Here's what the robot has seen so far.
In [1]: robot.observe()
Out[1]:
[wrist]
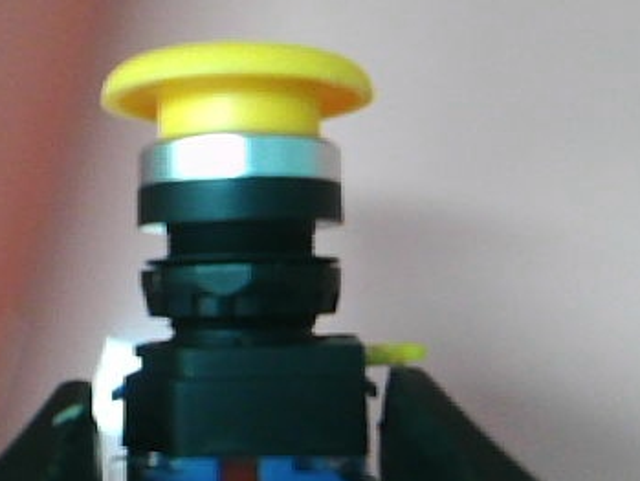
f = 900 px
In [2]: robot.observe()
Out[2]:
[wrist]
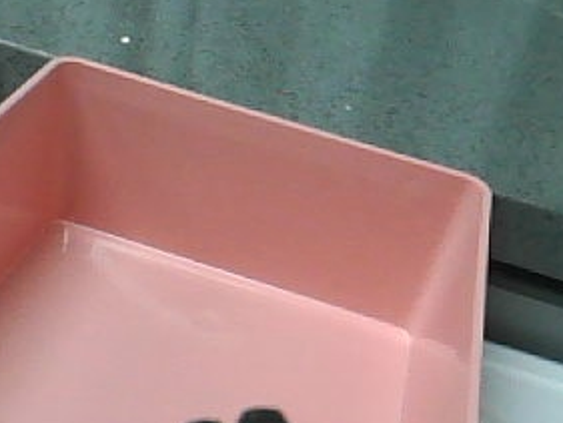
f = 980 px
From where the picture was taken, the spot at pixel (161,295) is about 527 millimetres away.
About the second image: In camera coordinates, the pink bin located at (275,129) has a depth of 509 millimetres.
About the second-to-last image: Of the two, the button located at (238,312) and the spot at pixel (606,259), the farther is the spot at pixel (606,259).
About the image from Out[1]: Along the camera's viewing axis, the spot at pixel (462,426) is 100 millimetres out.
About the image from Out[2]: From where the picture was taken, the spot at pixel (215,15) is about 646 millimetres away.
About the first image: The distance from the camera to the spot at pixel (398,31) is 251 millimetres.
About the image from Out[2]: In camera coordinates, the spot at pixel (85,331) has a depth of 487 millimetres.
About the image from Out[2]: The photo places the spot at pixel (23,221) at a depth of 510 millimetres.
